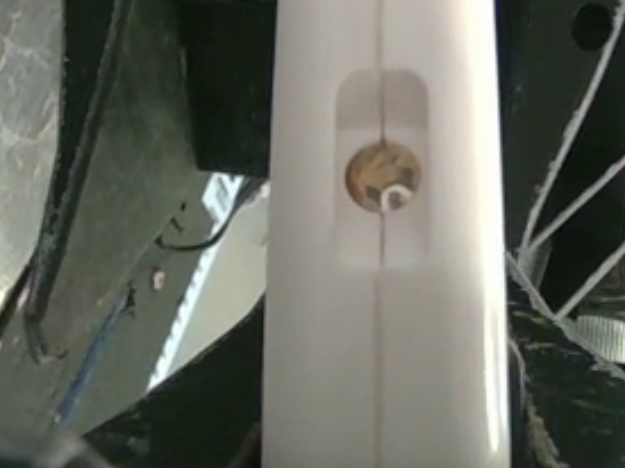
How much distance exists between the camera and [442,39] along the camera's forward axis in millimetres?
69

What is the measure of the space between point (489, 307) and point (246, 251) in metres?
0.562

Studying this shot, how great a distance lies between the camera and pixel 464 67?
6.9cm

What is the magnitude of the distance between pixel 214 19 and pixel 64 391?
0.267 metres

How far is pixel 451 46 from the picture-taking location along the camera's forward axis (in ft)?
0.227

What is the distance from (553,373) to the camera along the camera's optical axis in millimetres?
86

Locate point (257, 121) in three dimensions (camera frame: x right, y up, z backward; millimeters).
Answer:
(-13, 29, -253)

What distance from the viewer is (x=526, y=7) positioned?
0.184m

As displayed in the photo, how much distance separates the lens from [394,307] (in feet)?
0.219

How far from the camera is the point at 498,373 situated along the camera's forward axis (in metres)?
0.068

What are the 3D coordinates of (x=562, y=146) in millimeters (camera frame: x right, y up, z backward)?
(47, 17, -181)

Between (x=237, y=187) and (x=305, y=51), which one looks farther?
(x=237, y=187)

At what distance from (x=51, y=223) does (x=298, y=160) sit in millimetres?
147

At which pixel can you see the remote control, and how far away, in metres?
[380, 253], 0.067 metres

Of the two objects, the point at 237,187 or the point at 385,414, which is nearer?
the point at 385,414

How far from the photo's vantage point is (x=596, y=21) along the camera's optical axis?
18.3 cm

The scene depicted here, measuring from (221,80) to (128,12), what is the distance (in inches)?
1.59
